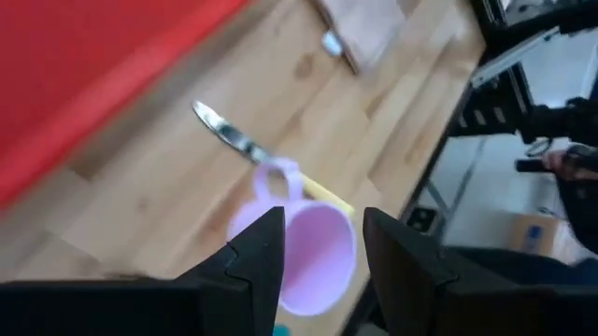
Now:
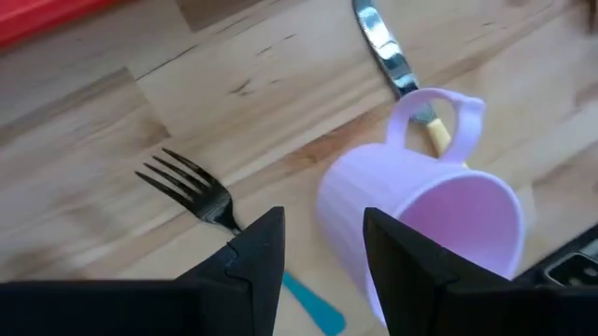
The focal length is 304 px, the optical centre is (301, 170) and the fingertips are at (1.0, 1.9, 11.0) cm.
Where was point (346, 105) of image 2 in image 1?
[222, 183]
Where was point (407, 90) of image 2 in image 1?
[260, 158]
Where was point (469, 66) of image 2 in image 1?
[293, 124]
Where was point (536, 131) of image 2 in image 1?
[354, 143]
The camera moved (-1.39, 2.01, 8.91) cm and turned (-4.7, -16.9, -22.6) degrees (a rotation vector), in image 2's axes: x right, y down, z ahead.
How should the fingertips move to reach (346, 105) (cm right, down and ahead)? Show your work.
Same point in image 1: (222, 183)
Lens distortion: small
Corrected for the turn = (222, 183) rotated by (4.7, 16.9, 22.6) degrees = (317, 145)
Disparity in y = 145 - 105 = 40 px
Pixels from centre = 145 - 170 = -25 px
Depth = (focal length * move down - pixels from centre * move ahead) / disparity = (304 * 2.01 - (-25) * 8.91) / 40 = (611.04 - (-222.75)) / 40 = 833.79 / 40 = 20.8 cm
Right of the camera = (x - centre x) * depth / focal length = (346 - 301) * 20.8 / 304 = 3.1 cm
Down from the camera = (y - centre y) * depth / focal length = (105 - 170) * 20.8 / 304 = -4.4 cm
Offset = (right, down, depth) - fingertips = (3.1, -4.4, 20.8) - (1.0, 1.9, 11.0) = (2.1, -6.3, 9.8) cm
If I closed now, would that point be between the fingertips? no
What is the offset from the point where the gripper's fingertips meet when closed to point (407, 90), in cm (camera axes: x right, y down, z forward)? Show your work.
Same point in image 1: (260, 158)
Lens distortion: small
Corrected for the turn = (260, 158) rotated by (4.7, 16.9, 22.6) degrees = (361, 136)
Disparity in x = 361 - 407 = -46 px
Pixels from centre = 361 - 301 = 60 px
Depth = (focal length * move right - pixels from centre * move ahead) / disparity = (304 * (-1.39) - 60 * 8.91) / (-46) = (-422.56 - 534.6) / (-46) = -957.16 / (-46) = 20.8 cm
Right of the camera = (x - centre x) * depth / focal length = (407 - 301) * 20.8 / 304 = 7.3 cm
Down from the camera = (y - centre y) * depth / focal length = (90 - 170) * 20.8 / 304 = -5.5 cm
Offset = (right, down, depth) - fingertips = (7.3, -5.5, 20.8) - (1.0, 1.9, 11.0) = (6.3, -7.4, 9.8) cm
If I closed now, would that point be between the fingertips? no
